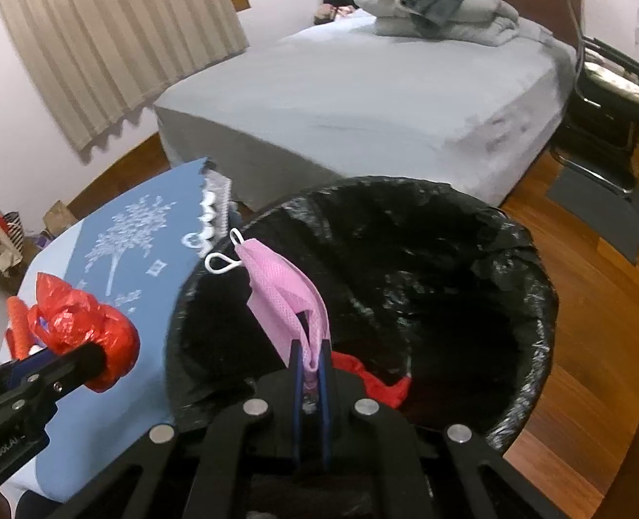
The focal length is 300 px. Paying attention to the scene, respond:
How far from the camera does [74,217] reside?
5.678 feet

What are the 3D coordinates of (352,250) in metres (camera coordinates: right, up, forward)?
(0.039, 0.011, 0.358)

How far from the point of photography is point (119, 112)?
1597mm

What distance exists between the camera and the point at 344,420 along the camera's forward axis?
74 millimetres

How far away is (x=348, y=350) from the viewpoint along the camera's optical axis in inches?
14.29

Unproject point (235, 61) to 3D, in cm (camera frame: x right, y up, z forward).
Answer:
(-46.1, 114.0, 138.5)

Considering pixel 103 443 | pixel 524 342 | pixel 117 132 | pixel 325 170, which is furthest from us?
pixel 117 132

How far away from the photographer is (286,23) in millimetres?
2074

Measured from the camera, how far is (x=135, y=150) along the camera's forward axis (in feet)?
6.129

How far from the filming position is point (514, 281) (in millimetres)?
204

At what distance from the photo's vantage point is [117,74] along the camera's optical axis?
1.418 meters

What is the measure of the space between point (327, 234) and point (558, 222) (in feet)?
3.214

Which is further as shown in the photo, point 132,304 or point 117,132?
point 117,132

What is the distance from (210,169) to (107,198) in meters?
1.982

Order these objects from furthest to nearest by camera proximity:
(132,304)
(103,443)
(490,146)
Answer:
(490,146) > (132,304) > (103,443)

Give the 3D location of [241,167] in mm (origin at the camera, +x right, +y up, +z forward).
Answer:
(-245, 295, 902)

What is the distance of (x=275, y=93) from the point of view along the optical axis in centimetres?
78.7

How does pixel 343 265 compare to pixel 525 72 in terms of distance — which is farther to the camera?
pixel 525 72

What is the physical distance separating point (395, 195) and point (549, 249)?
0.805m

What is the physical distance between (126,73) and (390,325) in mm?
2284

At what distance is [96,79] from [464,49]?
2.166 metres

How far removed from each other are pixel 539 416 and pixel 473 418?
605mm

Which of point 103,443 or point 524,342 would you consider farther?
point 103,443
